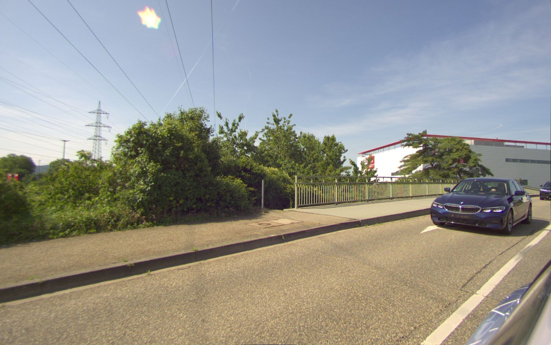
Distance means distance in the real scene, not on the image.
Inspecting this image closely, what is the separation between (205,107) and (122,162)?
478 centimetres

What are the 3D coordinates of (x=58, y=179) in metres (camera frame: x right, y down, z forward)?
(-5.58, 0.26, 7.47)

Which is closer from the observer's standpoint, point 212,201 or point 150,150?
point 150,150

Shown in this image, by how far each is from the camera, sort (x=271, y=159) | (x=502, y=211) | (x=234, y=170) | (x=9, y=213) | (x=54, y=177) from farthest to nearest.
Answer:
(x=271, y=159) > (x=234, y=170) > (x=54, y=177) > (x=502, y=211) > (x=9, y=213)

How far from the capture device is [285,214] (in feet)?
29.1

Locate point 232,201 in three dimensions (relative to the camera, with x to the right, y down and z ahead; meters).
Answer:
(-1.22, 0.98, 8.90)

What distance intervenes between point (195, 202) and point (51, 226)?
130 inches

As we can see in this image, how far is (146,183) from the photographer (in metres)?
7.33

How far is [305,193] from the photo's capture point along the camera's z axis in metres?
11.0

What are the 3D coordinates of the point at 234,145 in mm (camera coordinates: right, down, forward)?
(-2218, -1312, 16731)

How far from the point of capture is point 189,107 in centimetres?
1120

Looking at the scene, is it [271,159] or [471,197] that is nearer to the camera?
[471,197]

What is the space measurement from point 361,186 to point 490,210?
31.9ft

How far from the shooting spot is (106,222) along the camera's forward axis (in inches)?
257

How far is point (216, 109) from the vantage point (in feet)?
50.5

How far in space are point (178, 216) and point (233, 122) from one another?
892 centimetres

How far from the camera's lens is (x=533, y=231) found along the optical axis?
25.1 feet

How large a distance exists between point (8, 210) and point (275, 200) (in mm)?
8555

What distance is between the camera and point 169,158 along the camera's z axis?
7734 millimetres

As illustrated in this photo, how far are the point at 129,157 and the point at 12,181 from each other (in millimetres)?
2486

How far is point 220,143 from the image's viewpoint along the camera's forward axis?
45.3 ft

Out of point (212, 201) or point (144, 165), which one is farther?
point (212, 201)

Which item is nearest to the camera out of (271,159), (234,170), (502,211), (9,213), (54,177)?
(9,213)
